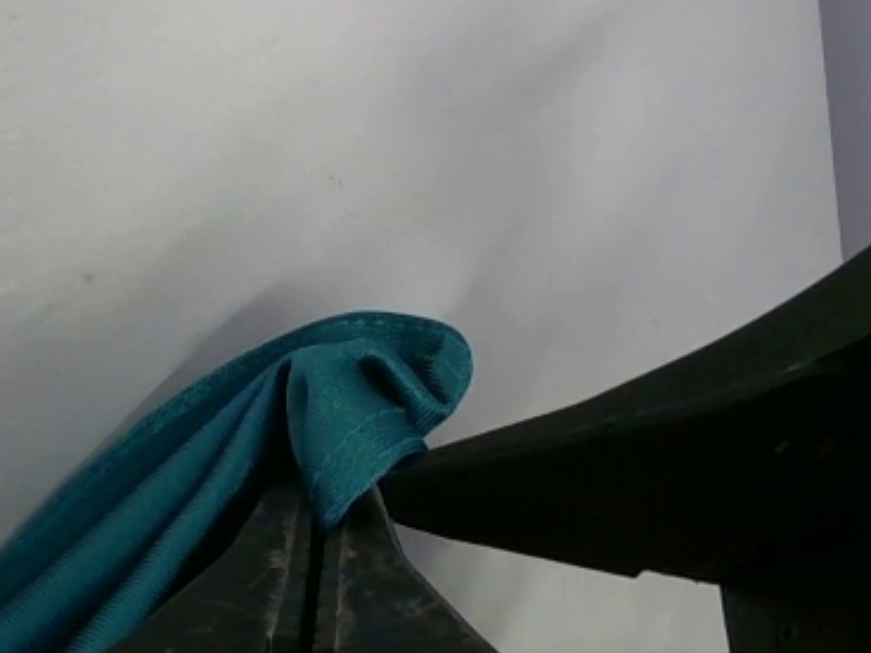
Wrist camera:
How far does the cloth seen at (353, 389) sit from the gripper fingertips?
Approximately 18 millimeters

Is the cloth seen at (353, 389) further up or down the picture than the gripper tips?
Up

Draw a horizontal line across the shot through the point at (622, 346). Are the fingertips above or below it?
Below

